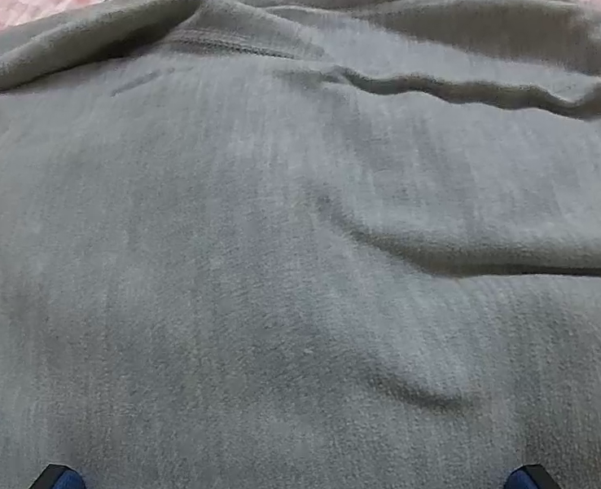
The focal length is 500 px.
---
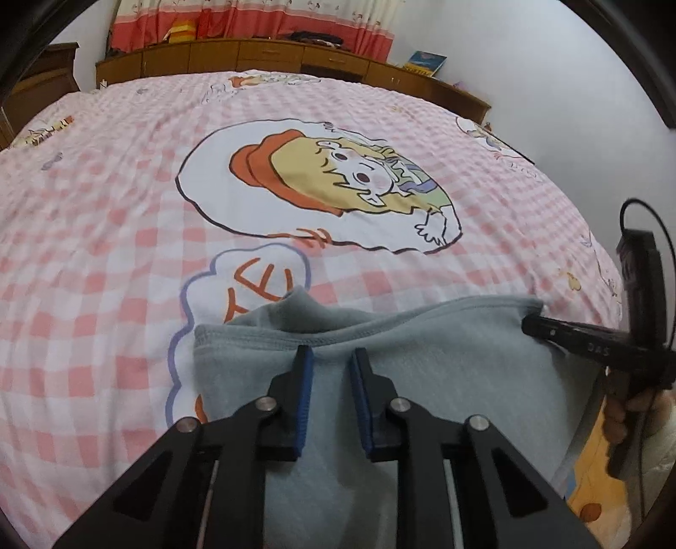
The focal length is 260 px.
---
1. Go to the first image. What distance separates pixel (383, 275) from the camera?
113 millimetres from the camera.
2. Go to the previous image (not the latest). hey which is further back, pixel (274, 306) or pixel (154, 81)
I'd go with pixel (154, 81).
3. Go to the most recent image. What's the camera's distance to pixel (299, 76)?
That's 593 millimetres.
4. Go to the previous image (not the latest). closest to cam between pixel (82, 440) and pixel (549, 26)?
Pixel (82, 440) sits closer.
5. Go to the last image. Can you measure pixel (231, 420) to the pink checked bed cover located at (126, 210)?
It comes to 198 millimetres.
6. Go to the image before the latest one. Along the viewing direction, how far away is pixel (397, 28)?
Approximately 201 millimetres.
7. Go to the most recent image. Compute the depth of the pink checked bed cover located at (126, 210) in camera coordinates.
Its depth is about 161 millimetres.
